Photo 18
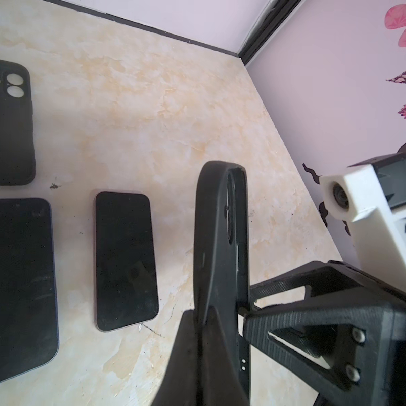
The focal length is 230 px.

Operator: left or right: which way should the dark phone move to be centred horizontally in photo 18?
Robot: right
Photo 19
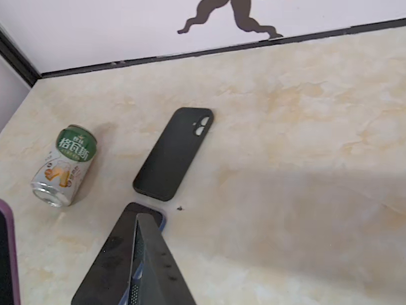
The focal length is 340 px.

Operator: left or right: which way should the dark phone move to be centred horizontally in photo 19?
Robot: right
